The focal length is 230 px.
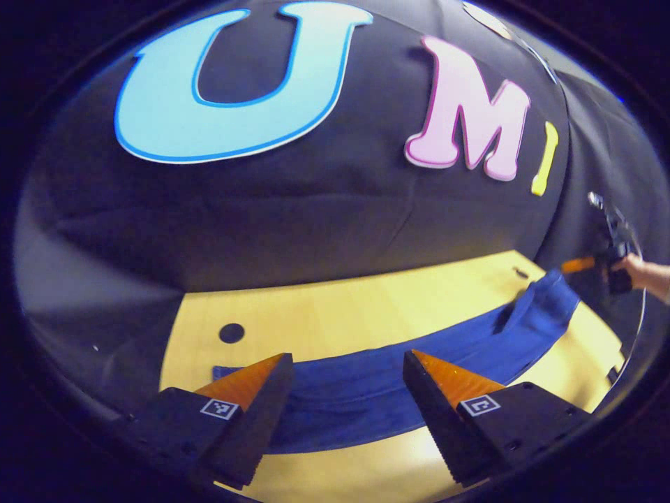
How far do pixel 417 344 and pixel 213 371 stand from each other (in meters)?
0.347

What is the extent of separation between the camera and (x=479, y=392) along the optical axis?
68 mm

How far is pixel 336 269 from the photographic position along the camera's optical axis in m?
0.466

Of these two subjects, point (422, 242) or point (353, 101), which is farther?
point (422, 242)

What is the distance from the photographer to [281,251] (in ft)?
1.299

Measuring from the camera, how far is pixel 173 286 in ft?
1.296

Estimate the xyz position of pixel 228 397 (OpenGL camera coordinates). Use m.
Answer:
(-0.051, -0.077, -0.074)

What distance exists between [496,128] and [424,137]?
0.205m

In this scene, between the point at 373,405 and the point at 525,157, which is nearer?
the point at 373,405

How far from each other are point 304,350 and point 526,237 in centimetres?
90.6

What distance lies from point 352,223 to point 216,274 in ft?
0.947

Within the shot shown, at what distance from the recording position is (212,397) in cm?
7.1

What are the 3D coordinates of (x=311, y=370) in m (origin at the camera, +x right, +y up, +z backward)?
(-0.037, -0.201, -0.288)

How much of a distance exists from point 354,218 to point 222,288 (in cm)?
32.2

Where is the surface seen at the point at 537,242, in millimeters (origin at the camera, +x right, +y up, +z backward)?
(927, 57, -716)

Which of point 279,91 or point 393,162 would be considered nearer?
point 279,91

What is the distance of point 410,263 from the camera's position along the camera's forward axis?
51.5cm

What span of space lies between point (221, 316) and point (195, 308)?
0.072 m

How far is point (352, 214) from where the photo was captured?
0.369 m

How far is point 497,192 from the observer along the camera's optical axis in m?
0.424

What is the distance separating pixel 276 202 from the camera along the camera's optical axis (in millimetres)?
314
